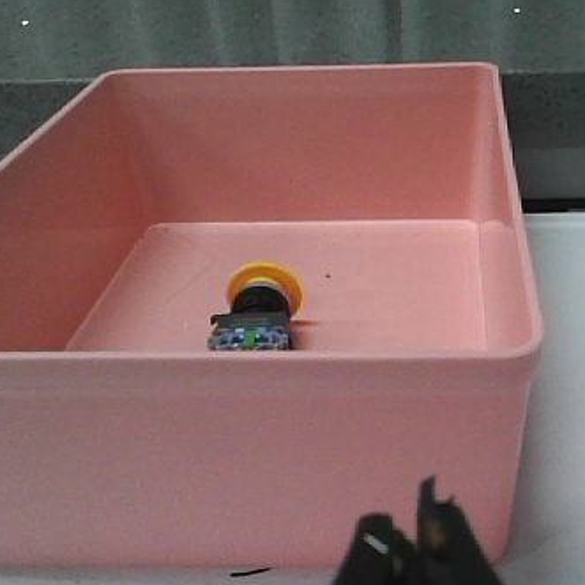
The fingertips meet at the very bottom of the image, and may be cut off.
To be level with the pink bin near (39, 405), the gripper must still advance 15.2 cm.
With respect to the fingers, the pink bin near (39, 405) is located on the left.
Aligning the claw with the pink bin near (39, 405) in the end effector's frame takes 11.7 cm to the left and 4.5 cm down.
